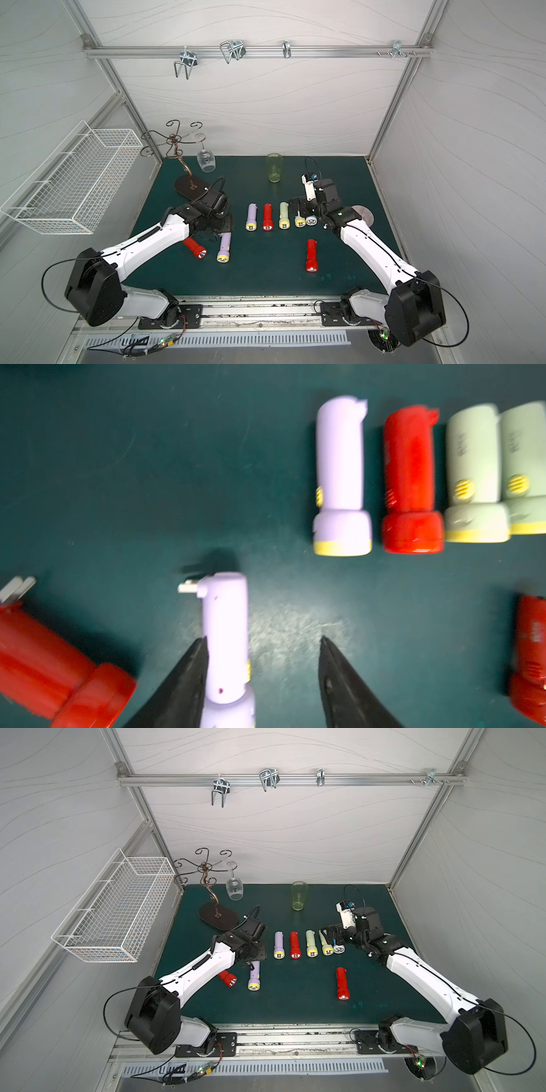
What lateral offset do the fingertips have to make up to be aligned with the lilac flashlight at (226, 636)? 2.9 cm left to line up with the lilac flashlight at (226, 636).
In the direction the gripper is pointing, how far off is the lilac flashlight at (226, 636)? Approximately 4.6 cm.
